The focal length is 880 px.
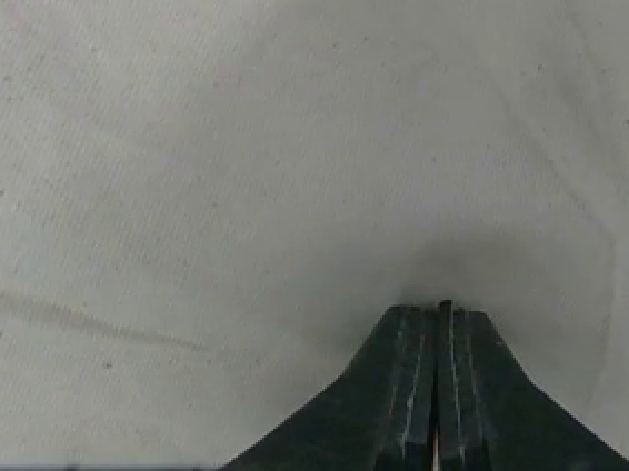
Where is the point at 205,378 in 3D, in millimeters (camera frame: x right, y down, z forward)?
(-17, 23, 148)

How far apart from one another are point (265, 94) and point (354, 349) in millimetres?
45

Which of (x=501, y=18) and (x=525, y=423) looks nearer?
(x=525, y=423)

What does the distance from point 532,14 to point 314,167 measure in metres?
0.04

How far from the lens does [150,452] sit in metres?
0.15

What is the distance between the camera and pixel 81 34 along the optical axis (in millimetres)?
136

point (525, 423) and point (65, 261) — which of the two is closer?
point (525, 423)

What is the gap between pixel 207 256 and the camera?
0.14m

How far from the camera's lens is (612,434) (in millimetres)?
156

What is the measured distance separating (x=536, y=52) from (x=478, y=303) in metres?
0.04

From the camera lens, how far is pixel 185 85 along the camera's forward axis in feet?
0.45

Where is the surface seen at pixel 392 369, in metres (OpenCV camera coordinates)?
(0.010, 0.016, 0.108)

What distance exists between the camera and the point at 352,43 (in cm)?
13.4

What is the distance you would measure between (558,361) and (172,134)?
0.248 feet

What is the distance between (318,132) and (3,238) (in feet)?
0.17

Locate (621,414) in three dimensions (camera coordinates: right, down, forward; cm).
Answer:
(5.6, 3.3, 15.5)

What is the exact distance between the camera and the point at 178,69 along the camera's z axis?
0.449 ft

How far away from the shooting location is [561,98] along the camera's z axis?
0.14m

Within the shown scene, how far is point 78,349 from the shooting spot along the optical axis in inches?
5.72

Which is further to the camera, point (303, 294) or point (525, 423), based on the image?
point (303, 294)

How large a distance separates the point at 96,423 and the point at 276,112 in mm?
58
